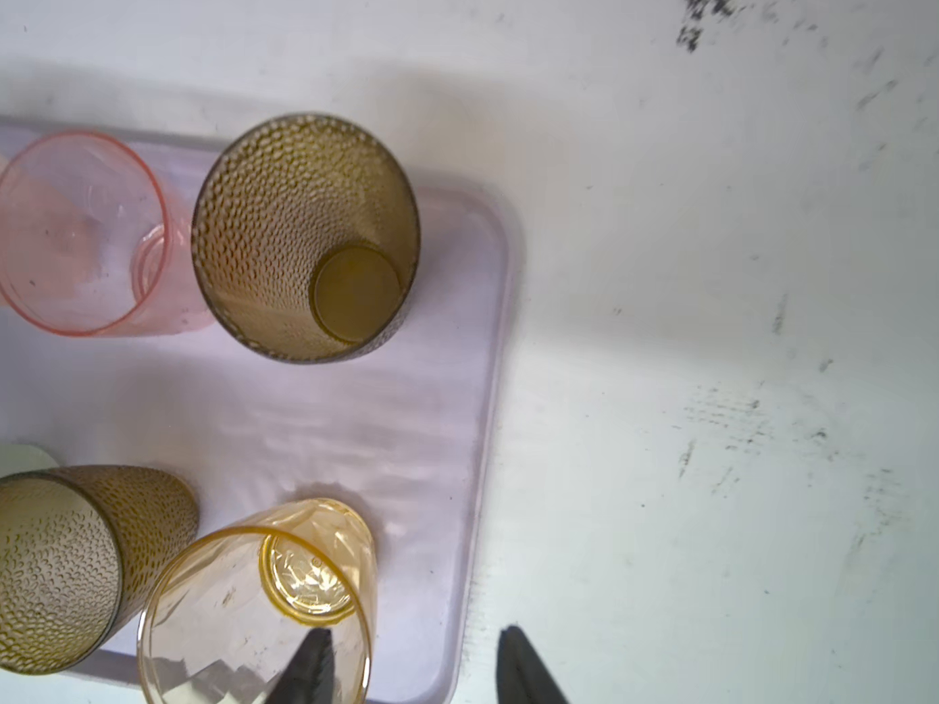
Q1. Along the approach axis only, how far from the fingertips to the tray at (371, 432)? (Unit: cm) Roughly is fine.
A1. 15 cm

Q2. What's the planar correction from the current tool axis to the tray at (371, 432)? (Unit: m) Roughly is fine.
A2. left 0.02 m, then down 0.04 m

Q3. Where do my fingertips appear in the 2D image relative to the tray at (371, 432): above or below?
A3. below

